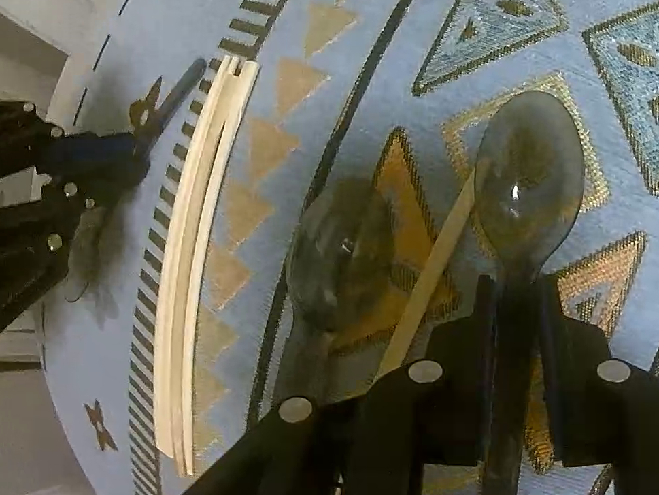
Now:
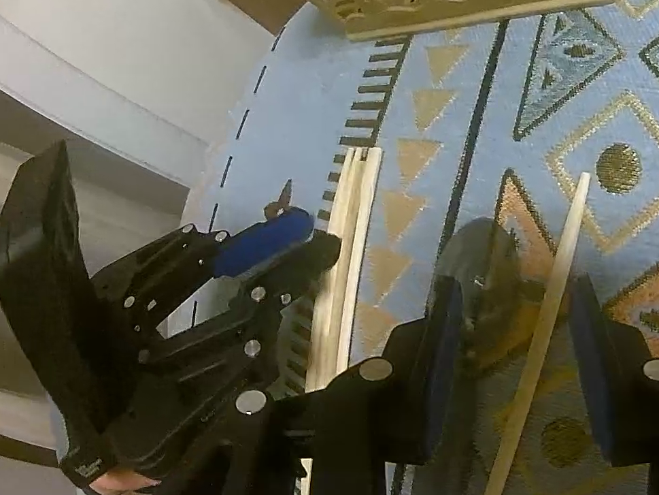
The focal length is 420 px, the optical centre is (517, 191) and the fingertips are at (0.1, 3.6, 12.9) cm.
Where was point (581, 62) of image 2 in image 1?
[514, 22]
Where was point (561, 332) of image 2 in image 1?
[427, 329]
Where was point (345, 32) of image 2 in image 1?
out of view
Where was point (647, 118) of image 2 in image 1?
[571, 110]
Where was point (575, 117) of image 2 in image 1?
[488, 85]
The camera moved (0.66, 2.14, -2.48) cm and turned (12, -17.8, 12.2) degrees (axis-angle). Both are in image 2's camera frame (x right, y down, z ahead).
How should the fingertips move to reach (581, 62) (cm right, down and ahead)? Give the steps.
Match in image 1: (514, 22)
Lens distortion: small
With the camera's turn undone = (514, 22) rotated by (-12, 17.8, -12.2) degrees = (618, 104)
Shift in y = 104 - 62 = 42 px
Pixels from centre = 104 - 191 = -87 px
Depth = (focal length * move down - pixels from centre * move ahead) / shift = (420 * 2.14 - (-87) * (-2.48)) / 42 = (898.8 - 215.76) / 42 = 683.04 / 42 = 16.3 cm
Right of the camera ~ 2.6 cm
Down from the camera ~ -5.2 cm
Offset = (right, down, depth) - fingertips = (2.6, -5.2, 16.3) - (0.1, 3.6, 12.9) = (2.5, -8.8, 3.4) cm
Is that point where the fingertips would close? no
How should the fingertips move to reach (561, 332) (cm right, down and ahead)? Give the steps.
Match in image 1: (427, 329)
Lens distortion: small
With the camera's turn undone = (427, 329) rotated by (-12, 17.8, -12.2) degrees = (600, 437)
Shift in y = 437 - 332 = 105 px
Pixels from centre = 437 - 191 = 246 px
Depth = (focal length * move down - pixels from centre * move ahead) / shift = (420 * 2.14 - 246 * (-2.48)) / 105 = (898.8 - (-610.08)) / 105 = 1508.88 / 105 = 14.4 cm
Right of the camera ~ 1.6 cm
Down from the camera ~ 5.1 cm
Offset = (right, down, depth) - fingertips = (1.6, 5.1, 14.4) - (0.1, 3.6, 12.9) = (1.5, 1.5, 1.5) cm
Is that point where the fingertips would close? maybe
